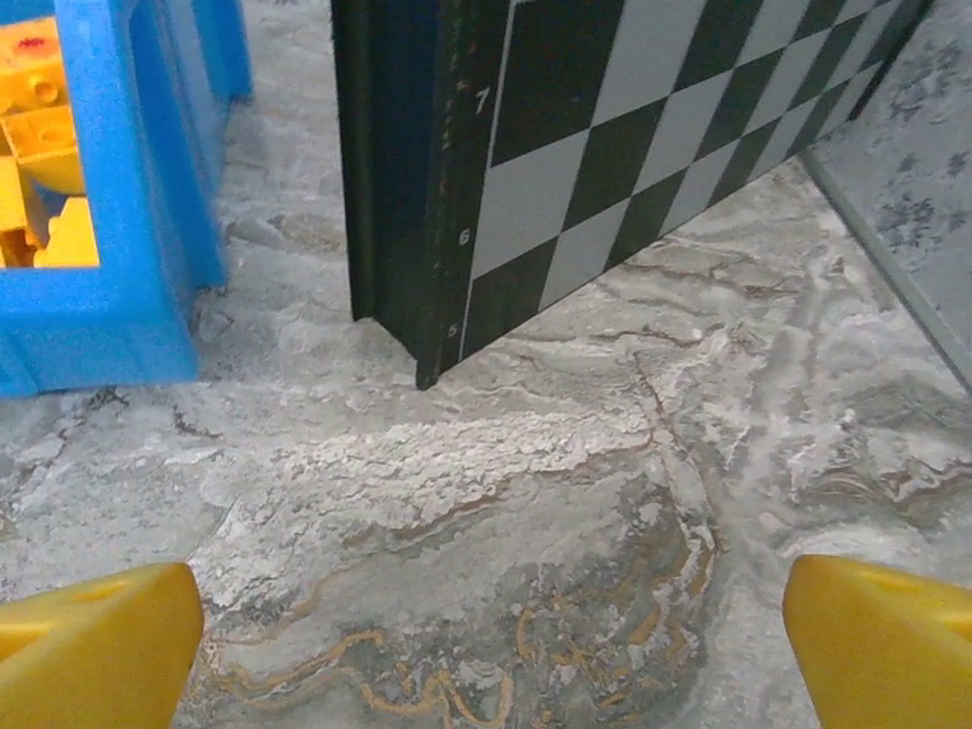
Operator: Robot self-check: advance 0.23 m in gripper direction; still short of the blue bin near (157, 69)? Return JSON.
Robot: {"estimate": false}
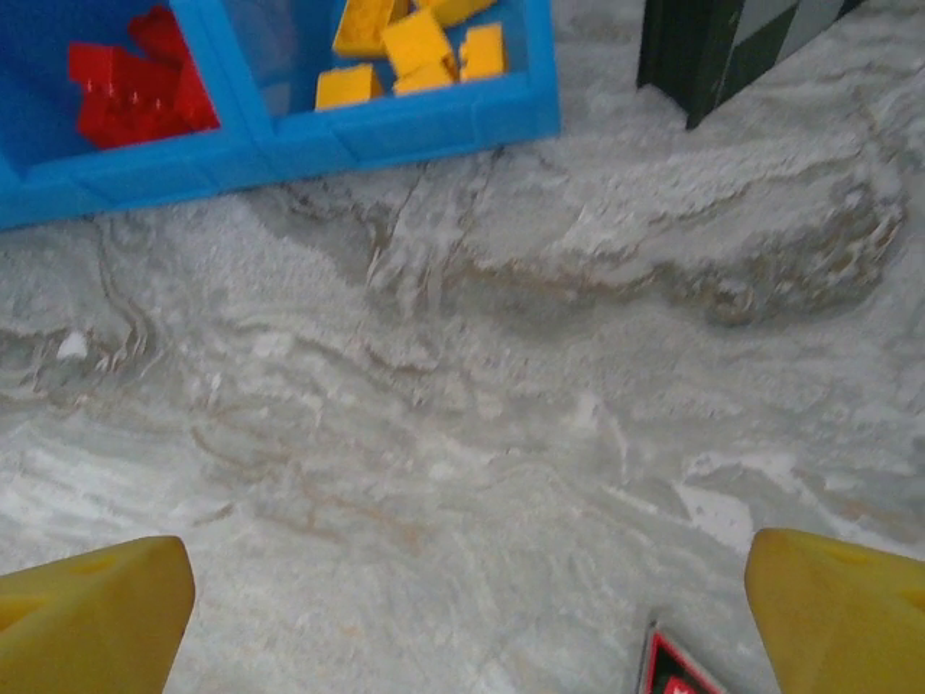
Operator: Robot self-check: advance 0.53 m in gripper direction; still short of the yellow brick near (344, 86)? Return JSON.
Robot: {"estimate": false}
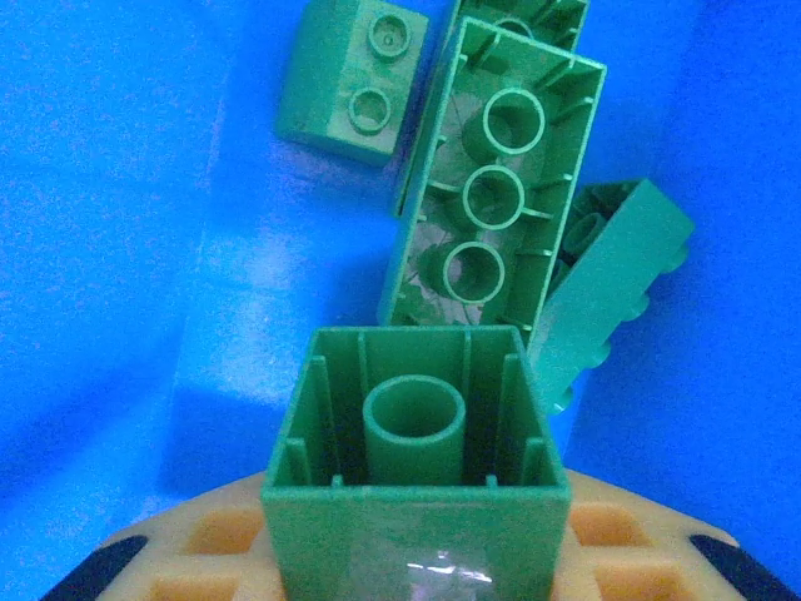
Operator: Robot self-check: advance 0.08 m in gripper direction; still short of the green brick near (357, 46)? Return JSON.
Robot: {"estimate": false}
